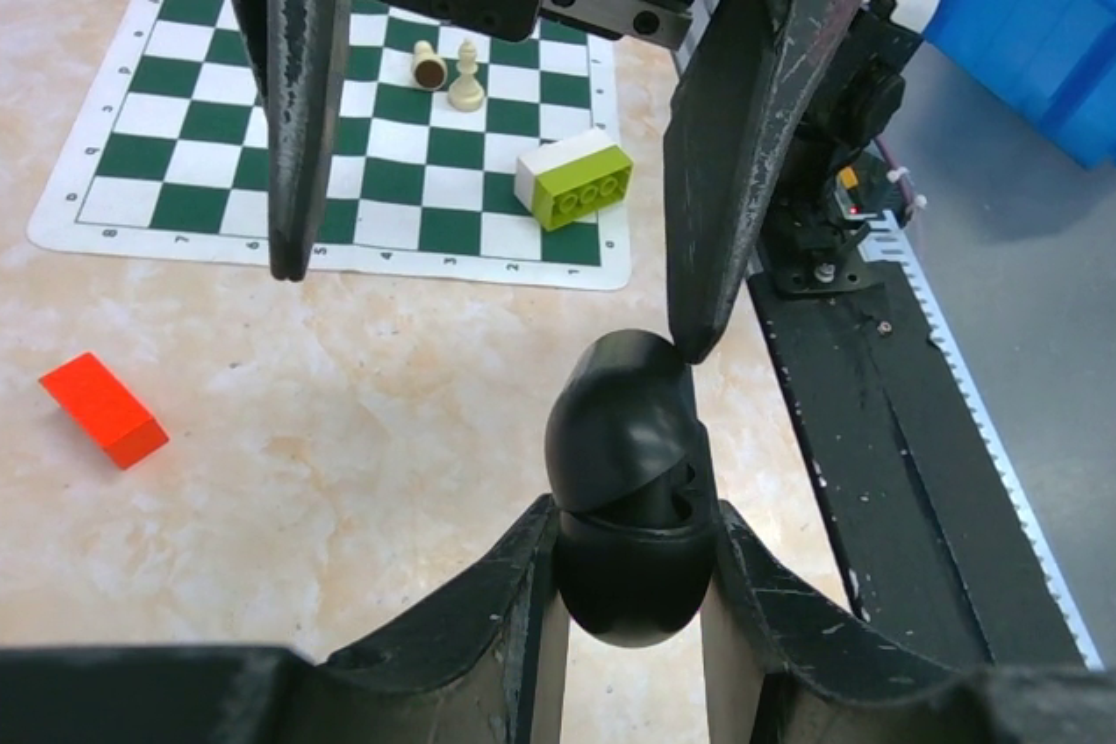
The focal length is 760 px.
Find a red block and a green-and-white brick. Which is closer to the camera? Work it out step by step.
Red block: pixel (102, 406), depth ≈ 34.6 cm
Green-and-white brick: pixel (574, 178), depth ≈ 46.8 cm
Depths: 34.6 < 46.8
Closer: red block
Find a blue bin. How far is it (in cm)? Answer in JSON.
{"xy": [1104, 51], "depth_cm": 56.2}
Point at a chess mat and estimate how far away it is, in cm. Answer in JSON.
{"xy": [350, 158], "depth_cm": 48.0}
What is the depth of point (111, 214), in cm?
42.6
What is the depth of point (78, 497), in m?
0.347
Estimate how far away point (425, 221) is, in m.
0.468
